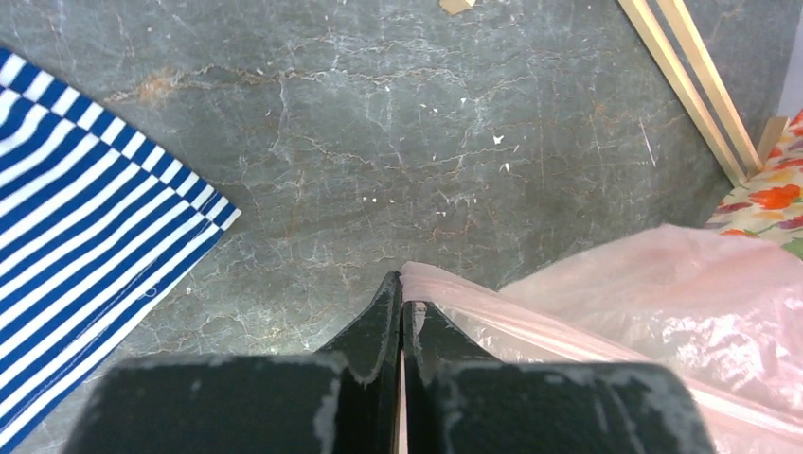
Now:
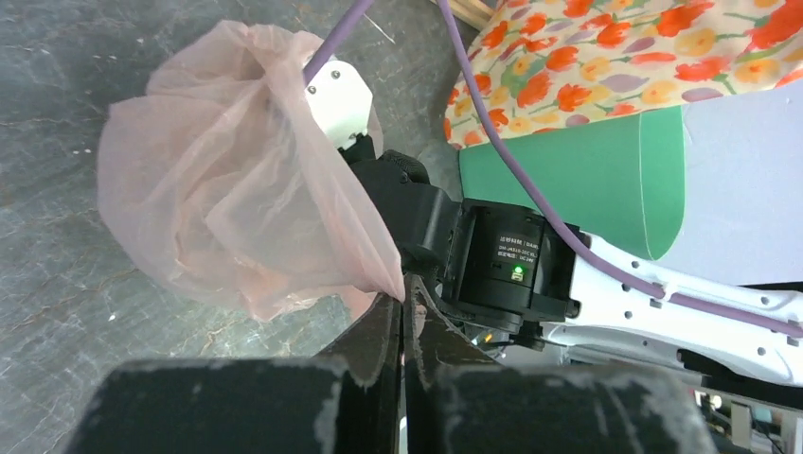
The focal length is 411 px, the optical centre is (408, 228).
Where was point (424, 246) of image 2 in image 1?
out of view
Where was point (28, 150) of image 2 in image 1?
[329, 185]
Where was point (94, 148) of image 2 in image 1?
[380, 198]
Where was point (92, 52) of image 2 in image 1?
[421, 100]
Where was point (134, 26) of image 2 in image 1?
[464, 85]
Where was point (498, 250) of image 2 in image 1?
moved
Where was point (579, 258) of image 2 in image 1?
out of view
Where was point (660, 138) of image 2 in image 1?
out of view
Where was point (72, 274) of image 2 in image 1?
[304, 329]
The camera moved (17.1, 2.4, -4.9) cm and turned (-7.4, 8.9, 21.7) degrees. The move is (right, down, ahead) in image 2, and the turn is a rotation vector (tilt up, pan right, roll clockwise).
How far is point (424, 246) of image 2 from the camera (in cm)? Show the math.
In image 1: out of view, so can't triangulate
Depth by eye ≈ 20.7 cm
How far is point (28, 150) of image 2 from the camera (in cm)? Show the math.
In image 1: (329, 185)
Lens distortion: small
With the camera's turn undone = (329, 185) rotated by (7.4, -8.9, -21.7) degrees = (238, 175)
Shift in x = 238 - 28 = 210 px
Pixels from centre = 238 - 408 = -170 px
Depth = (focal length × move right - pixels from centre × move ahead) / shift = (411 × 17.1 - (-170) × (-4.9)) / 210 = (7028.1 - 833) / 210 = 6195.1 / 210 = 29.5 cm
